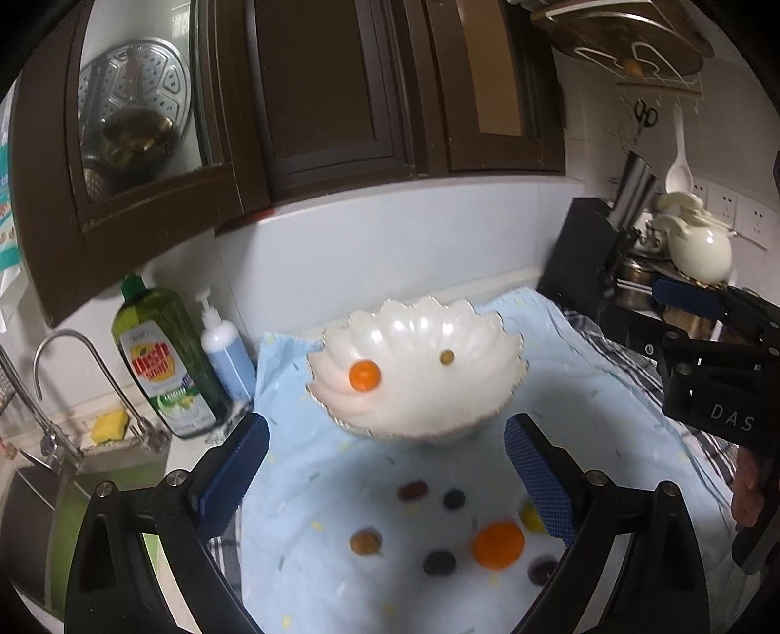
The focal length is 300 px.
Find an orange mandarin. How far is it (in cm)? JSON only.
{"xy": [364, 375], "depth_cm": 40.2}
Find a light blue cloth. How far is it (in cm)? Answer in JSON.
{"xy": [610, 439], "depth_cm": 27.5}
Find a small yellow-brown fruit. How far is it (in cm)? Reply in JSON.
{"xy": [445, 357], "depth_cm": 43.4}
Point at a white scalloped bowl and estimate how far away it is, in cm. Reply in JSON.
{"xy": [477, 386], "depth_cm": 38.6}
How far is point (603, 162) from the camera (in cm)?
49.9
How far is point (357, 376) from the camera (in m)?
0.403
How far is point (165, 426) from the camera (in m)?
0.396
